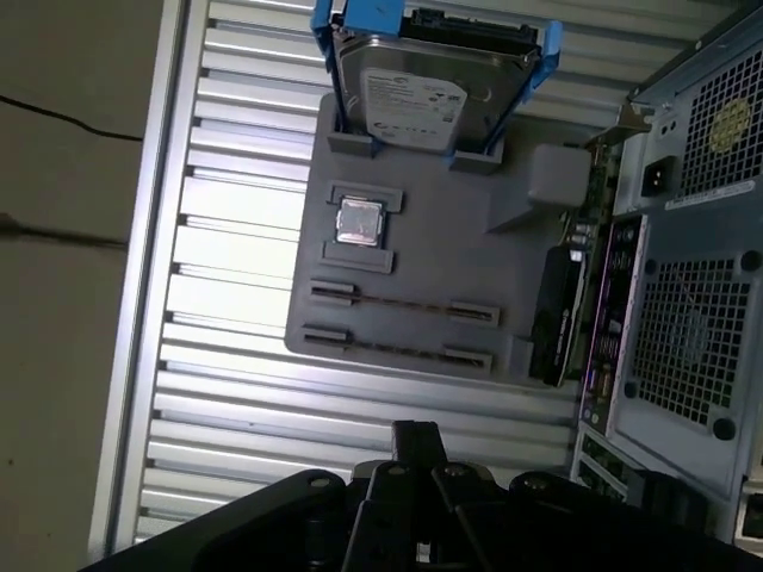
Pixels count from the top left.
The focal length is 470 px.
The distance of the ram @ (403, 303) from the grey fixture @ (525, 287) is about 96 mm.
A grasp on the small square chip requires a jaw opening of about 35 mm.
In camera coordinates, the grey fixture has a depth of 369 mm.
